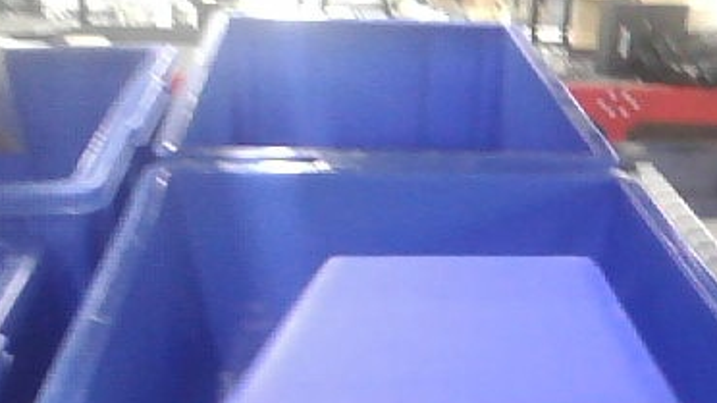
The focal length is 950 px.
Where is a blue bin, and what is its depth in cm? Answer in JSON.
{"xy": [301, 87], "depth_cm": 108.1}
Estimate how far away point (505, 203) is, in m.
0.696
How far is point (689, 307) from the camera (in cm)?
56.3
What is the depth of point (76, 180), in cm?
57.5
